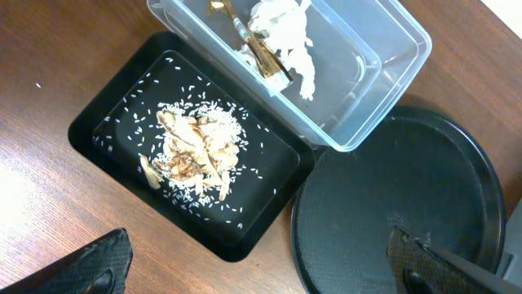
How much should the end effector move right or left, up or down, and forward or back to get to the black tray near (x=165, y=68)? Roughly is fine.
13 centimetres left; 1 centimetre up; 31 centimetres forward
